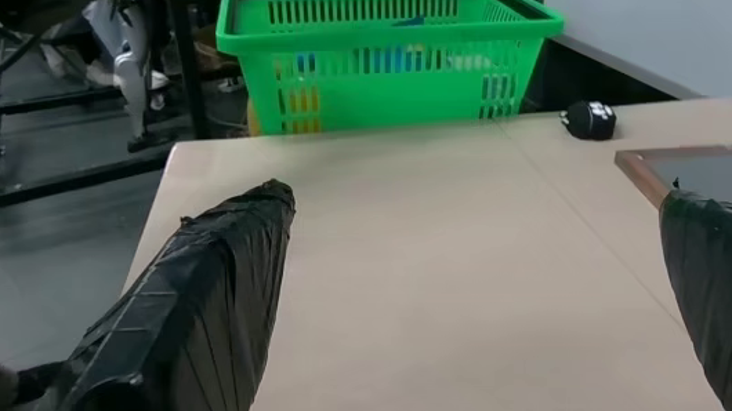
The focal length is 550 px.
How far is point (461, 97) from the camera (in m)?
0.660
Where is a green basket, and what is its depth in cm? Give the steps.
Position in the image: (332, 65)
Edge pixels: (238, 58), (539, 48)
Size in the image = √((539 - 238)² + (58 - 48)²) = 301 px
Real size ≈ 34.2 cm
Depth = focal length × real size / size in the image = 550 × 34.2 / 301 = 62.5 cm
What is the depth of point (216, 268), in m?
0.070
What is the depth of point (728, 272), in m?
0.077
